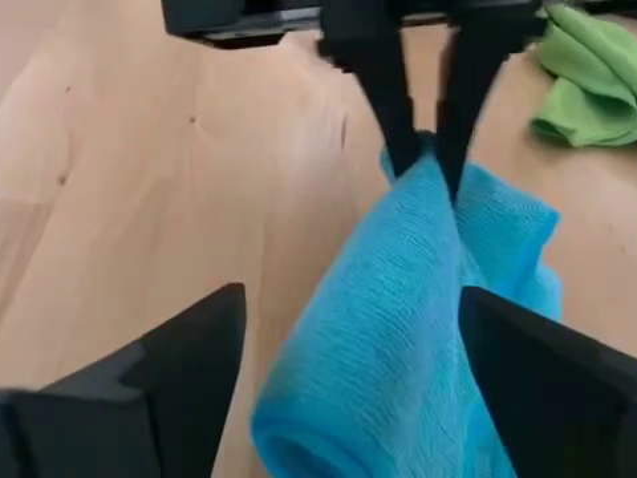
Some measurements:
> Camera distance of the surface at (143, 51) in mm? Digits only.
266
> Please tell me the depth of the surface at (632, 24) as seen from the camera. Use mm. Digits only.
486
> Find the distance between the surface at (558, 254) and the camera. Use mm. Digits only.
238
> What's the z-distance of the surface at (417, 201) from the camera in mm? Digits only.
147
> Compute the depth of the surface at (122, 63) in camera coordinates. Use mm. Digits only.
254
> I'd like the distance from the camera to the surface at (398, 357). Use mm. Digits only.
112
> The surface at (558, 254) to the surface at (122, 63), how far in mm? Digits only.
275
